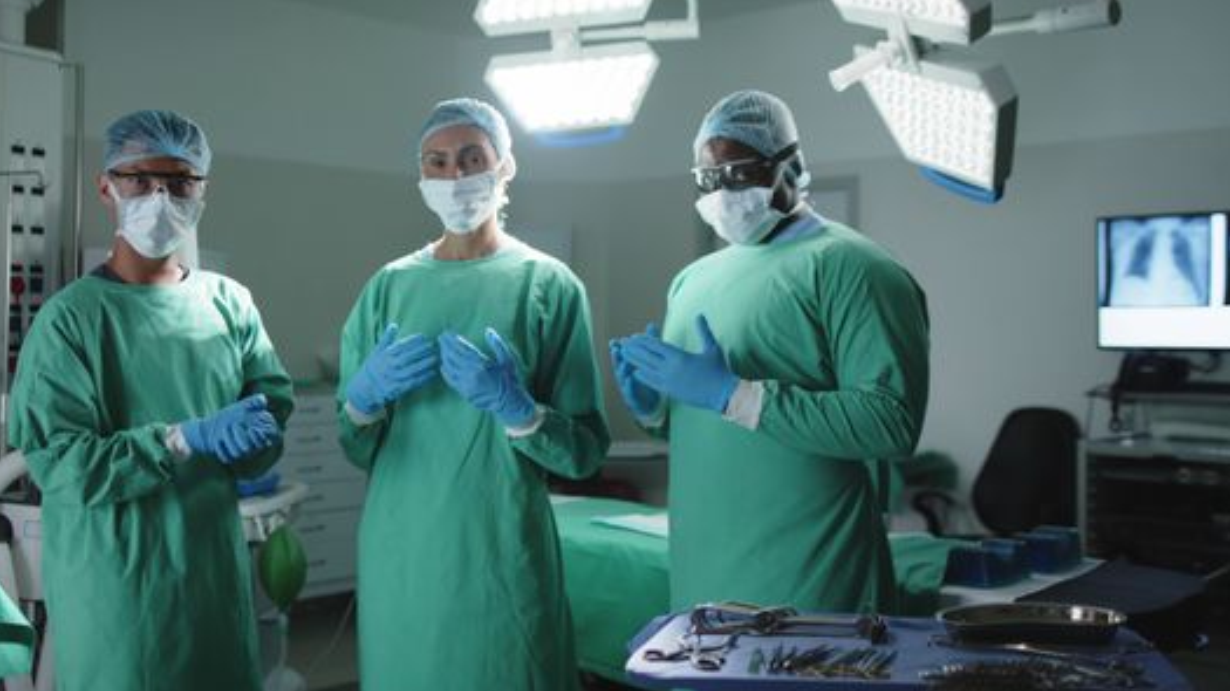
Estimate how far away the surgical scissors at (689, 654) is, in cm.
159.6
